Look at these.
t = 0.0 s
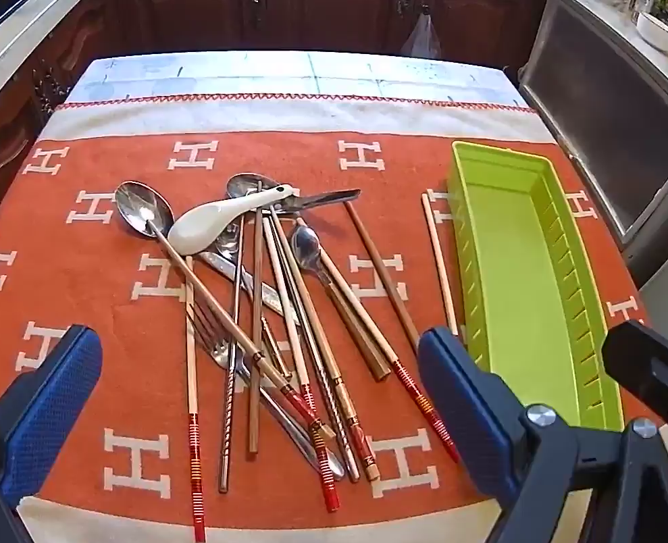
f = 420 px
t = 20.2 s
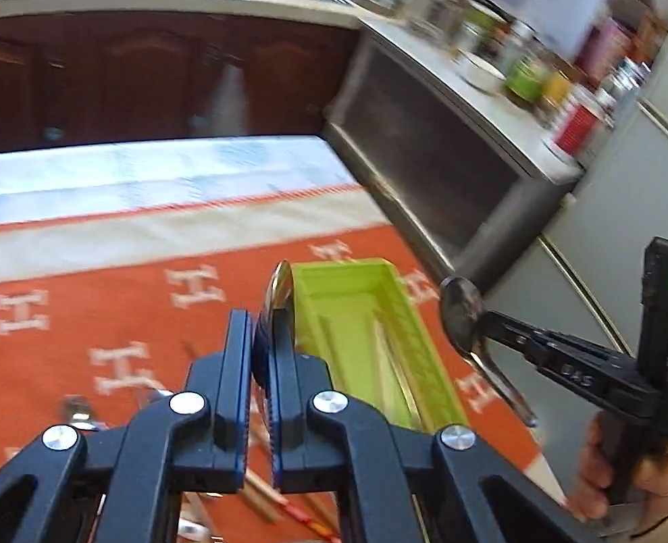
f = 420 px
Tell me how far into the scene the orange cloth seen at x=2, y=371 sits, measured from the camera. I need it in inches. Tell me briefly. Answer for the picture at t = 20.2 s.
Close to 10.3 inches.
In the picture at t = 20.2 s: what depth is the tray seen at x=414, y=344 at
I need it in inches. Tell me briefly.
16.6 inches.
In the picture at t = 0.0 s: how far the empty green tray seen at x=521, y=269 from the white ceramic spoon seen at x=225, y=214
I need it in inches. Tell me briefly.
My estimate is 10.8 inches.
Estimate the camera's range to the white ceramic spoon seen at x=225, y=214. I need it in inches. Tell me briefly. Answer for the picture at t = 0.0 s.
13.2 inches, roughly.
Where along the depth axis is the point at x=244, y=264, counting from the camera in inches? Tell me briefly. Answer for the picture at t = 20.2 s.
I'd say 17.4 inches.
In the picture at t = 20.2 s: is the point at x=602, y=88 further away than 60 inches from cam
no
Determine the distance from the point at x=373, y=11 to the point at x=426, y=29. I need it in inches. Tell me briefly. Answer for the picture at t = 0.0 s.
~5.7 inches
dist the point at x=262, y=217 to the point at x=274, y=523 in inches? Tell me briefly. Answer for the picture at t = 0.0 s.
My estimate is 9.7 inches.
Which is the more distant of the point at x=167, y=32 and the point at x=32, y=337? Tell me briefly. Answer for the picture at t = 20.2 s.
Looks like the point at x=167, y=32.
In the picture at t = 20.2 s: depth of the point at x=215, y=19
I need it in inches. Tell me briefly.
Approximately 30.4 inches.
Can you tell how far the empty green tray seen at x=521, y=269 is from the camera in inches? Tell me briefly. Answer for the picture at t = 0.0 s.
That's 14.5 inches.
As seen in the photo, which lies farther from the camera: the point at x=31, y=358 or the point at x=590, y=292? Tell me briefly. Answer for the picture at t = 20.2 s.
Farther: the point at x=590, y=292
